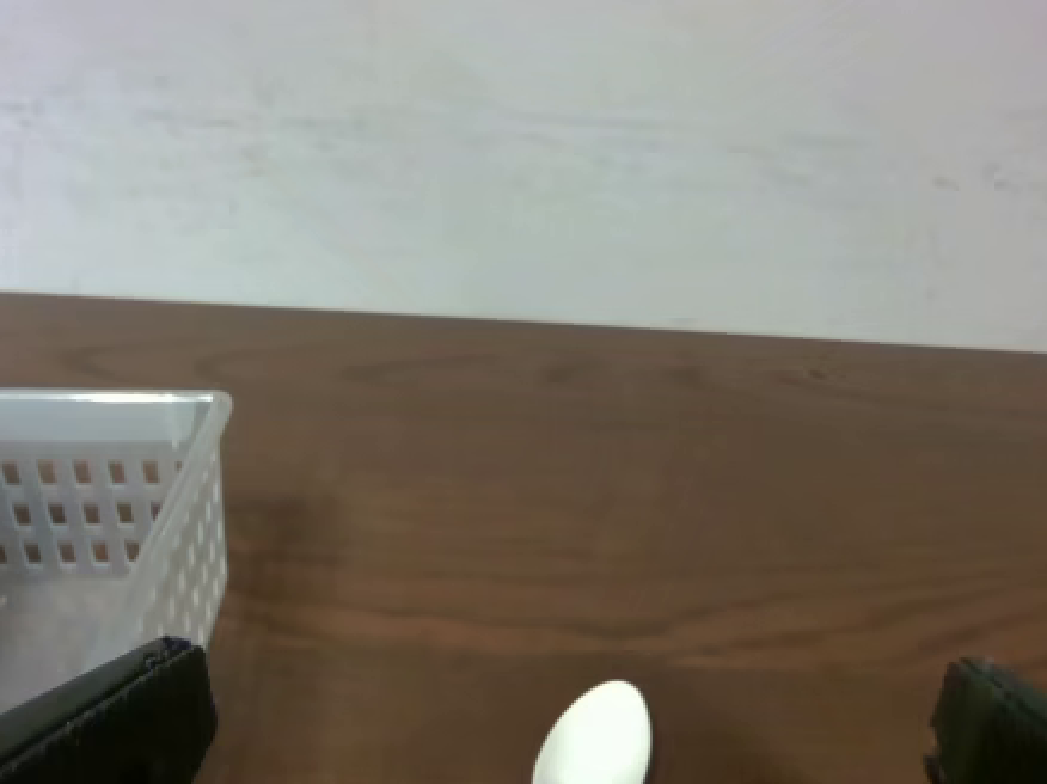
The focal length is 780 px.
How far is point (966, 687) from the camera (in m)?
0.089
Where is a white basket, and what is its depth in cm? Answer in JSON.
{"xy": [17, 553], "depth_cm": 33.5}
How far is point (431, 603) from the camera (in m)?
0.352
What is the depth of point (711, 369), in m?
0.573
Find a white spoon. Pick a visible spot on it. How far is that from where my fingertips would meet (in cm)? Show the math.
Where the fingertips would meet: at (564, 711), depth ≈ 9.5 cm
White spoon: at (591, 761), depth ≈ 27.6 cm
Ahead = object depth − fingertip depth = 27.6 − 9.5 = 18.1 cm
Right of the fingertips ≈ 0.9 cm
Down from the fingertips ≈ 8.4 cm
Total distance = √(ahead² + right² + down²) = √(18.1² + 0.9² + 8.4²) = 20.0 cm
